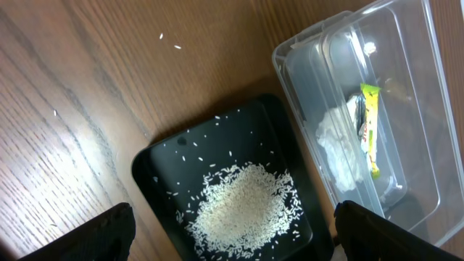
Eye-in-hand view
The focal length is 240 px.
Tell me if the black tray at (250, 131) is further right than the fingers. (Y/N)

Y.

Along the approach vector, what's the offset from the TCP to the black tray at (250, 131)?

21.6 cm.

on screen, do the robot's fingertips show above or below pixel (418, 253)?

Above.

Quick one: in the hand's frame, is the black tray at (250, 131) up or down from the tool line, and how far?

Down by 6.9 cm.

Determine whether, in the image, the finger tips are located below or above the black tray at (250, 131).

Below.

